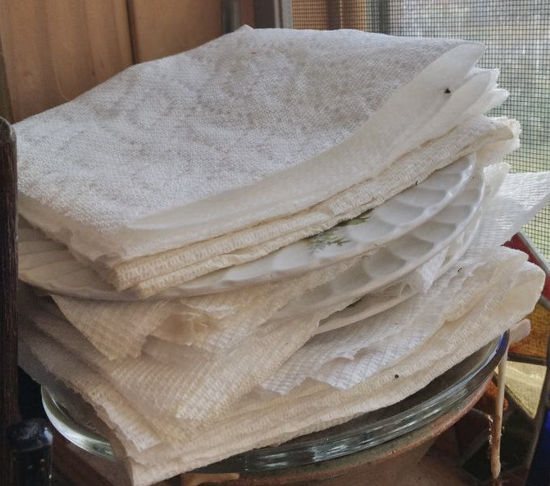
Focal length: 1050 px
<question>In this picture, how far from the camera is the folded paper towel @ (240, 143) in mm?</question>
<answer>573</answer>
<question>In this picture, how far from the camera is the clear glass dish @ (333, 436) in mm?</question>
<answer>531</answer>
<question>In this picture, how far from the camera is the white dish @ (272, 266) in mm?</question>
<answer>510</answer>
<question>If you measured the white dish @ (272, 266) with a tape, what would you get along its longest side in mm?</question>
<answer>228</answer>
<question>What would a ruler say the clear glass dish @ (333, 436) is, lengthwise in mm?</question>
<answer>222</answer>
